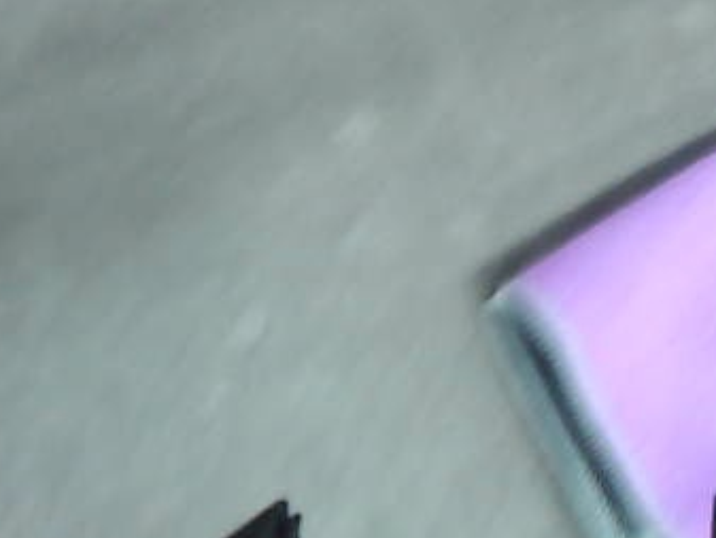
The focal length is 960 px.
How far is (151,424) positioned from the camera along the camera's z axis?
27.9 centimetres

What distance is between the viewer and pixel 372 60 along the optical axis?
0.30 m

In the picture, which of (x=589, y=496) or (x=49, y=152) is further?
(x=589, y=496)

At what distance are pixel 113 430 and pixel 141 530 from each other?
2.9cm

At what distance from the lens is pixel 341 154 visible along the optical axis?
296 mm

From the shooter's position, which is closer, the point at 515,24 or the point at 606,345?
the point at 606,345

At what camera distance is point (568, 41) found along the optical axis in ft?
1.03

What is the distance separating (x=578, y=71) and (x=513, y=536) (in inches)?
6.05

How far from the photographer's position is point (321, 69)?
29.6 cm

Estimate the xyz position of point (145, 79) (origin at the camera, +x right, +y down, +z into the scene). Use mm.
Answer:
(-58, -53, 285)

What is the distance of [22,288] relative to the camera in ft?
0.90

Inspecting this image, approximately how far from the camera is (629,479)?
297 mm

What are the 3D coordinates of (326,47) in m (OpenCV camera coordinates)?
(-0.009, -0.066, 0.297)

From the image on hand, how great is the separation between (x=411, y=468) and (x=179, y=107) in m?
0.13

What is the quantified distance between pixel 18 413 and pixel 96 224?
54mm

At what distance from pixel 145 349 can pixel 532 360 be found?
116 mm

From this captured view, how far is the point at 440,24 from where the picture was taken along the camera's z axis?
30.6 centimetres

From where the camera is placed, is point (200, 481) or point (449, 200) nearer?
point (200, 481)

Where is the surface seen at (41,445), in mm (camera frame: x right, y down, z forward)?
(-83, 47, 273)

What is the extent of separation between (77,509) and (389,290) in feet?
0.34

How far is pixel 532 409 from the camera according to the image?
0.999ft
